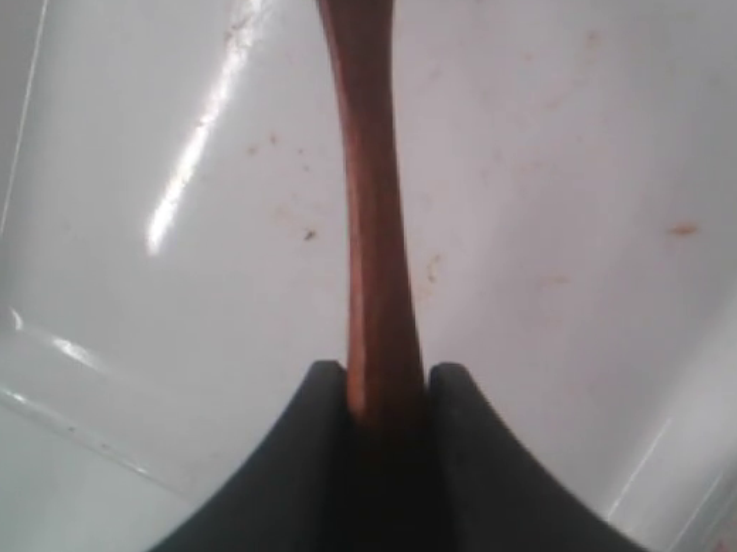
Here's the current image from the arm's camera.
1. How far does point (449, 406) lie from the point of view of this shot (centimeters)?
~9.9 cm.
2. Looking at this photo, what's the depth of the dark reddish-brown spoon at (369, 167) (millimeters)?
~102 mm.
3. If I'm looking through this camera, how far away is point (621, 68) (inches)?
~5.6 in.
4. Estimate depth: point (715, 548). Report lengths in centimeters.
~16.0 cm.
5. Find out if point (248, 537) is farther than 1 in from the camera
Yes.
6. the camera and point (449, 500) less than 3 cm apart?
No.
